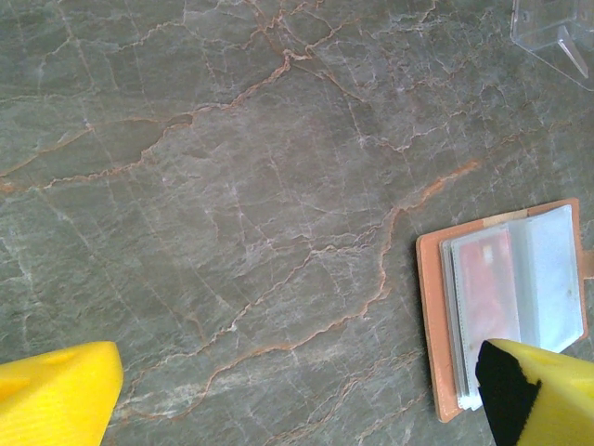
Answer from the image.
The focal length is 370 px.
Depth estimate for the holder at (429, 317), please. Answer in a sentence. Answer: The estimated depth of the holder at (429, 317) from the camera is 19 cm.
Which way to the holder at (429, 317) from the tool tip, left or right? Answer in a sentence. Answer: With the gripper as reference, the holder at (429, 317) sits to the right.
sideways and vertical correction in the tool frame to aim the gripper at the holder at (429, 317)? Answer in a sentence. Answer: It's 7 cm to the right and 6 cm down in the gripper's frame.
